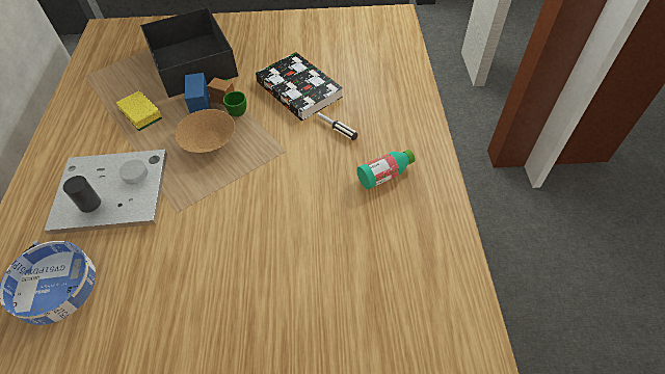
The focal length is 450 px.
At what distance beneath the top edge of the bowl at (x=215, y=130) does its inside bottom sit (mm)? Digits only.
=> 32
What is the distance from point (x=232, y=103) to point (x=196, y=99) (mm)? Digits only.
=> 87
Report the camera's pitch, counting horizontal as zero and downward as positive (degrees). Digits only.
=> 53
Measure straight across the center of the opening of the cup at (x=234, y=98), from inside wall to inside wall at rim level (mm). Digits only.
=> 47
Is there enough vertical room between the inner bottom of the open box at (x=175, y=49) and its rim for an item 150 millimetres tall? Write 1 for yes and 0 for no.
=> 0
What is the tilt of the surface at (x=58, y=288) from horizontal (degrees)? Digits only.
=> 0
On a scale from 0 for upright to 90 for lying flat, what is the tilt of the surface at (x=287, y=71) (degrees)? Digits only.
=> 90
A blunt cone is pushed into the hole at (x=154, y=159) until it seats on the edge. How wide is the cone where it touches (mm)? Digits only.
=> 25
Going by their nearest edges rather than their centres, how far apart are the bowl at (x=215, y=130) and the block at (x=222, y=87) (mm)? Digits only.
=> 48
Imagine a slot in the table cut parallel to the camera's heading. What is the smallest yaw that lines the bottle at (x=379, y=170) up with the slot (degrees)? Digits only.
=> 62
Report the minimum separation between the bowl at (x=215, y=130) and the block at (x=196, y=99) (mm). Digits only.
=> 14
